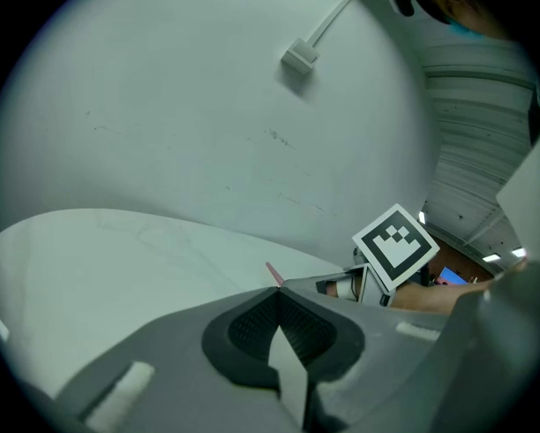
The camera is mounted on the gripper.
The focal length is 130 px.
From the camera's point of view, how much farther is the surface at (386, 154) than the surface at (221, 113)? Answer: Approx. 9.2 inches
From the camera's point of view, how much farther is the surface at (342, 173) than the surface at (325, 107)? Answer: Approx. 4.9 inches
Could you estimate how far the surface at (325, 231) is from the camera? Answer: Approx. 21.9 inches
How far does the camera sit from the surface at (311, 209)? Answer: Approx. 19.2 inches
